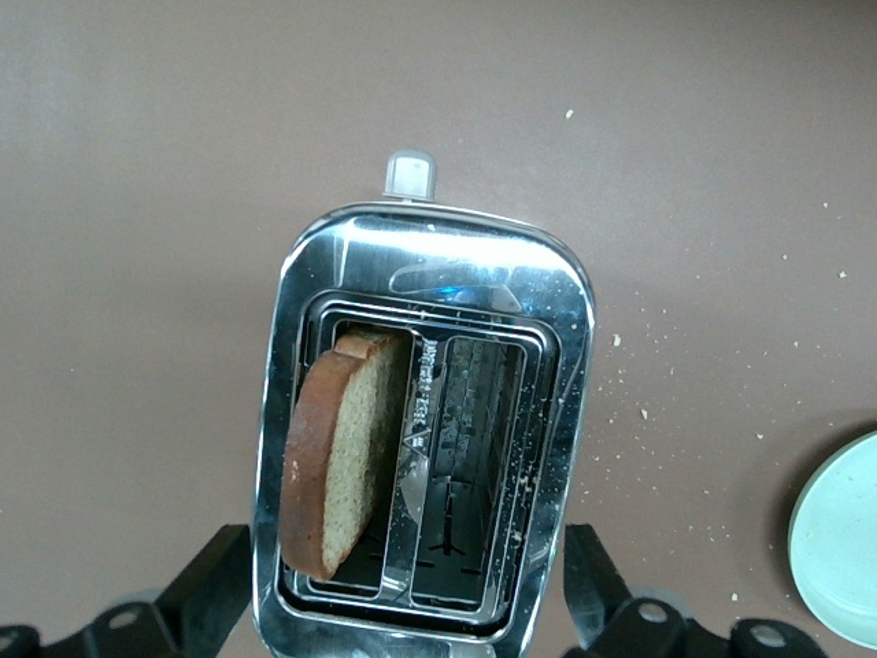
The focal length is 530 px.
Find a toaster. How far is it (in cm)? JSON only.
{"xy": [443, 576], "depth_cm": 28.4}
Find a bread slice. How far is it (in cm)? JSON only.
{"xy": [346, 425], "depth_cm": 22.0}
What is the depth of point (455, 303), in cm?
23.7
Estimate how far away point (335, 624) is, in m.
0.27
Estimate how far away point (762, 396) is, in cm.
42.9
